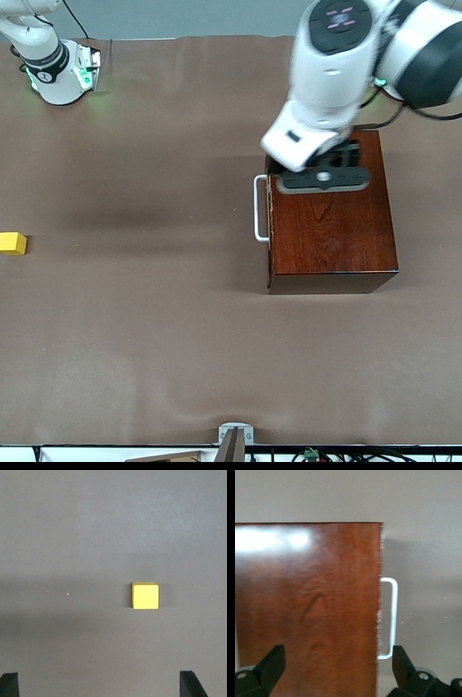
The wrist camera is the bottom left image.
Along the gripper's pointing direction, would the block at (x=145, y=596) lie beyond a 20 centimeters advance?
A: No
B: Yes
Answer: B: Yes
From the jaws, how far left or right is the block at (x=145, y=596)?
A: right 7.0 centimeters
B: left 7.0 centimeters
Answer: A: right 7.0 centimeters
